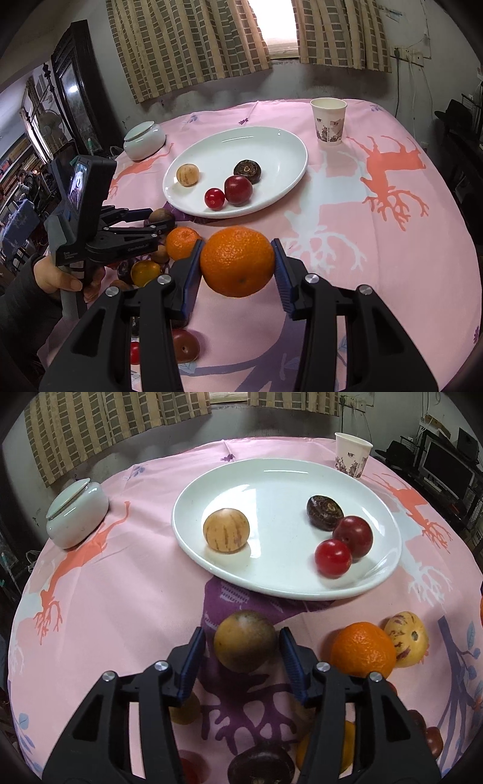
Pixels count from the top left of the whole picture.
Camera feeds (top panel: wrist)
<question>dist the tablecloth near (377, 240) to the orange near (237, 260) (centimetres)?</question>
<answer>About 18.2 cm.</answer>
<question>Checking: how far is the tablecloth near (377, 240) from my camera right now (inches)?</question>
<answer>About 6.7 in.</answer>
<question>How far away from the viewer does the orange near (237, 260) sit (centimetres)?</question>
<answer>About 9.2 cm.</answer>
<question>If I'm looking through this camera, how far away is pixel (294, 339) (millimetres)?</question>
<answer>About 132 mm.</answer>
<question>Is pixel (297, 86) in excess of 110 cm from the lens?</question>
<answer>No.</answer>
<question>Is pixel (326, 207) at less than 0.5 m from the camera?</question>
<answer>Yes.</answer>
